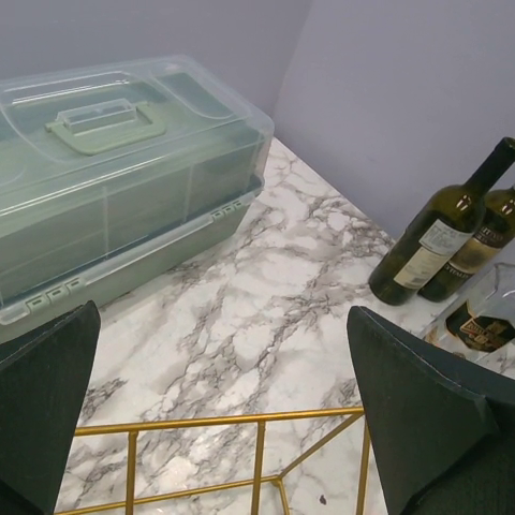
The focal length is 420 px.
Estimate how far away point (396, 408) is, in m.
0.104
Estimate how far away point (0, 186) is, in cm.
34.9
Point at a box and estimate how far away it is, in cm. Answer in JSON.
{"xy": [37, 182], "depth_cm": 36.1}
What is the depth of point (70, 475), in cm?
41.0
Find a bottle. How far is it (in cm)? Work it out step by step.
Location: (446, 222)
Endpoints: (428, 202), (469, 237)
Size in the image = sqrt((469 - 428)^2 + (237 - 202)^2) = 54 px
Physical size: about 7.0 cm
Distance from the camera = focal length * physical size / size in the image = 420 * 7.0 / 54 = 54.4 cm
